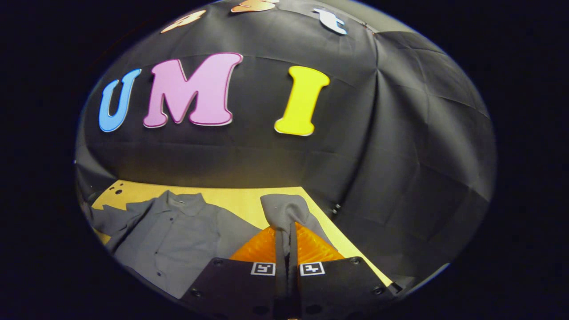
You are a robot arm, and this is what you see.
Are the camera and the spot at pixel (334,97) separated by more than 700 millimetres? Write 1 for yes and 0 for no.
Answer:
0
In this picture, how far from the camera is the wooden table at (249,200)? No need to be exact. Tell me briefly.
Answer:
Looks like 551 millimetres.
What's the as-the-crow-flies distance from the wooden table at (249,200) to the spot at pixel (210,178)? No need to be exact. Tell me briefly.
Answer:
~194 millimetres
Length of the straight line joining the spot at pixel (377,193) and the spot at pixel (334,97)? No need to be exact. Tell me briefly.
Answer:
Straight line: 521 millimetres.
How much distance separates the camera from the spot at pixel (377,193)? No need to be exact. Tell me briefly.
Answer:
About 555 millimetres from the camera.
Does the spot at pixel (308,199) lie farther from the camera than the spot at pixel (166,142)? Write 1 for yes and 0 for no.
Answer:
1
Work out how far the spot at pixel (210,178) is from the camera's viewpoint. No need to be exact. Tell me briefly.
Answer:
Roughly 542 millimetres.
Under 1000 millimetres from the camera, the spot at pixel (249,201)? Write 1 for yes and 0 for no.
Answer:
1
